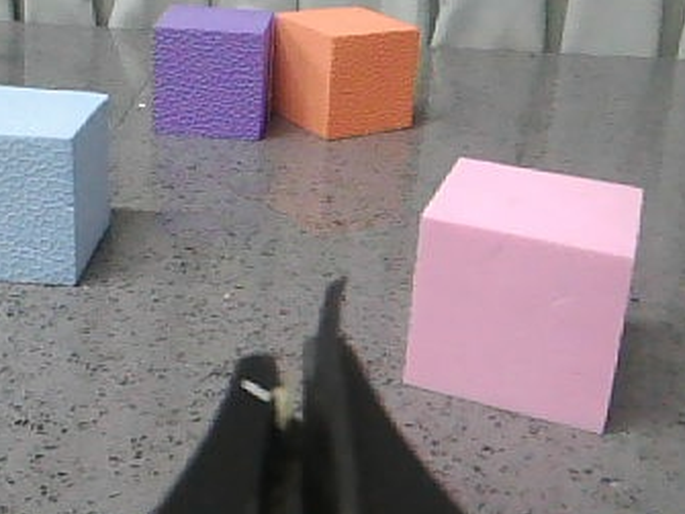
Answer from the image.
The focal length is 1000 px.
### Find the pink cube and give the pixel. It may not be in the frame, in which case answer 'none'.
(524,291)

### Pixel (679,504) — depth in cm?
29.1cm

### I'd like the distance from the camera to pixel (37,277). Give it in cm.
37.6cm

